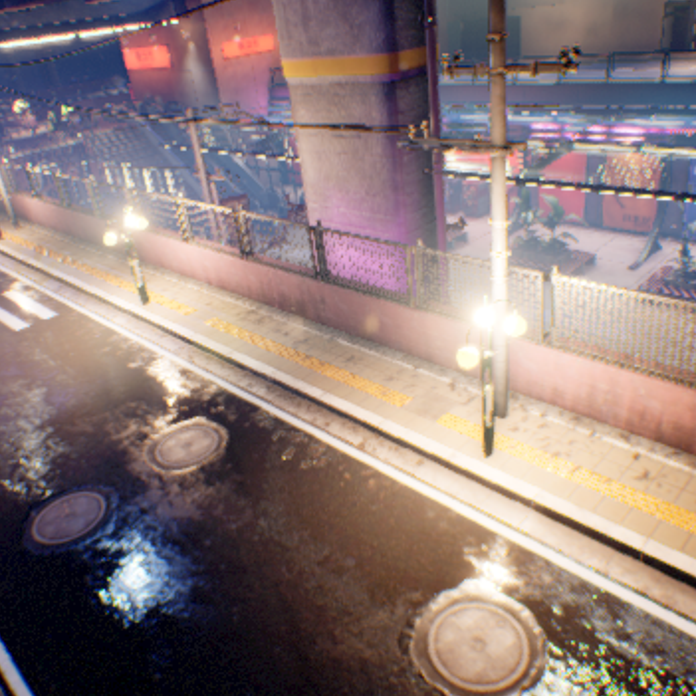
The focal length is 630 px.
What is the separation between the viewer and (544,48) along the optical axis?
5141 cm

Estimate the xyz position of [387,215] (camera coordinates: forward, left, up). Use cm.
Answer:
(1308, -81, 276)

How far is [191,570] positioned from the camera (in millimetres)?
8276

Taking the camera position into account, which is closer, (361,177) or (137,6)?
(361,177)

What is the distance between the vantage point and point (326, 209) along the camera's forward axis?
47.0 feet

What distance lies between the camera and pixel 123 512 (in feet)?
30.8

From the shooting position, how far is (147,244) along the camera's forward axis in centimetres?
1780

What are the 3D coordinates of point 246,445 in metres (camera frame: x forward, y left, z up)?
(10.48, 1.68, -1.59)

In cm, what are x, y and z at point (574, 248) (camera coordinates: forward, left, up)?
(3115, -1106, 489)

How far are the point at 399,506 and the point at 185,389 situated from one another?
17.5 ft

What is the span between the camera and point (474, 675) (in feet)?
21.7

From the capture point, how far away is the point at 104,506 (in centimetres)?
955

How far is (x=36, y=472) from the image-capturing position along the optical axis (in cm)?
1048

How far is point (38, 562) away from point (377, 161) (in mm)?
9112

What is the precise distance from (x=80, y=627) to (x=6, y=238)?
18966 millimetres

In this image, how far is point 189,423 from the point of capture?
11.2 metres

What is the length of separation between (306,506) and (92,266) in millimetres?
12865

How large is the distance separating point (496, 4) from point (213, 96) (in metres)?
40.9

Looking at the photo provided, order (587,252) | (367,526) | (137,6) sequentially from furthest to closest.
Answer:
1. (137,6)
2. (587,252)
3. (367,526)

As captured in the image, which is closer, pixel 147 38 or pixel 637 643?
pixel 637 643

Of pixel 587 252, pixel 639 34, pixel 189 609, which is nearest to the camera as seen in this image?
pixel 189 609

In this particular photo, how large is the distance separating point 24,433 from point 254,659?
22.7 feet

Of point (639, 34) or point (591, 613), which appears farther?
point (639, 34)
